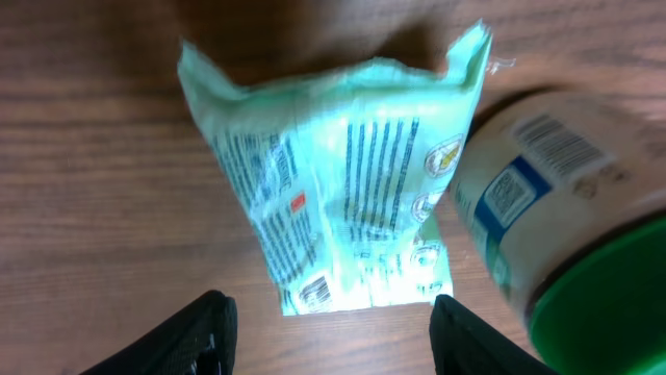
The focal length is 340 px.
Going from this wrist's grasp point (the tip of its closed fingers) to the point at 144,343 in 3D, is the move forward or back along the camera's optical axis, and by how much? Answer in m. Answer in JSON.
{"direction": "back", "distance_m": 0.031}

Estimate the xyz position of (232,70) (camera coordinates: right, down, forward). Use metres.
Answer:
(-0.032, -0.037, 0.105)

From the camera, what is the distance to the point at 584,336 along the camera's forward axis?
7.6 cm

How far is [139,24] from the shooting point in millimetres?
96

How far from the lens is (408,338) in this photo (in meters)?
0.209

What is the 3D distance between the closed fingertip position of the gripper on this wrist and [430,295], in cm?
5.5

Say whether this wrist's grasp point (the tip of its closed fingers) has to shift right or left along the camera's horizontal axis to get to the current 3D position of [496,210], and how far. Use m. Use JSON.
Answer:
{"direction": "right", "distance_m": 0.051}

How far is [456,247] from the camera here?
16.4 centimetres

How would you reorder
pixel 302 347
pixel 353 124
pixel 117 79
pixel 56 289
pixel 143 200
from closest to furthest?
pixel 353 124 → pixel 117 79 → pixel 143 200 → pixel 56 289 → pixel 302 347

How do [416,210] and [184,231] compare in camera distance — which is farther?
[184,231]

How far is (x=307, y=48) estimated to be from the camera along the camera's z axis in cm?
10.3

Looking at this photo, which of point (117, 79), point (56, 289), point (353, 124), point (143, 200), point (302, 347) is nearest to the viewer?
point (353, 124)

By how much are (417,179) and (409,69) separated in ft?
0.127

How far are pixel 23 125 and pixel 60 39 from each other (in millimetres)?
35

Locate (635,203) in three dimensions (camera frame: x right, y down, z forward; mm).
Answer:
(69, 3, 77)

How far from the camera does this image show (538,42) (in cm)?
10.8

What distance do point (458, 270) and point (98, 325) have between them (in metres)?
0.190

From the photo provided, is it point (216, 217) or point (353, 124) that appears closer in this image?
point (353, 124)

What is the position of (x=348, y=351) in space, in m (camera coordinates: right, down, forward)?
(0.009, 0.102, 0.212)

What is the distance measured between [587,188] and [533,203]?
1.3cm

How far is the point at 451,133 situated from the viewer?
0.286ft

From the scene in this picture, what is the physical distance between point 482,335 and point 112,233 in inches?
5.60

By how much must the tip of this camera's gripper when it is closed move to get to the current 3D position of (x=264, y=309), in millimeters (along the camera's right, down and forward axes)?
(-36, 30, 84)

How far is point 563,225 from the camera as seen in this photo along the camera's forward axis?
85mm

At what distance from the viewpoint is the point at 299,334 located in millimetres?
196

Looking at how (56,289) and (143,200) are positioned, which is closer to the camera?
(143,200)

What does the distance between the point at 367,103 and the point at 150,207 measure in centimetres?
10.0
